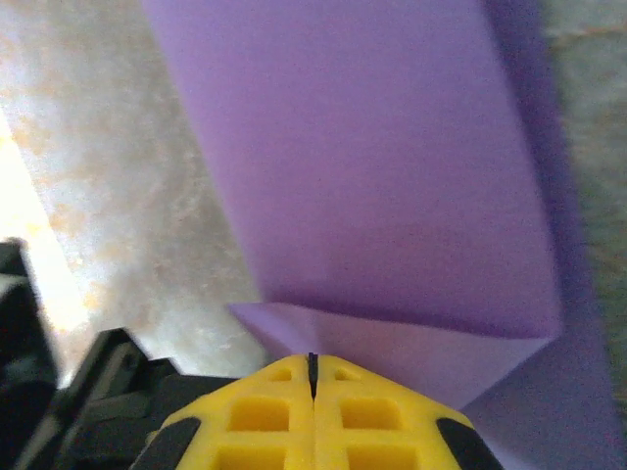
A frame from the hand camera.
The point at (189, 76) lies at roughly 12.1 centimeters from the camera.
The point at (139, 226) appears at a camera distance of 22.0 centimeters.
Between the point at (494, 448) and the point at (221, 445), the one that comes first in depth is the point at (221, 445).
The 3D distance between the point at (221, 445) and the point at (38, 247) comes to 68.3 centimeters.
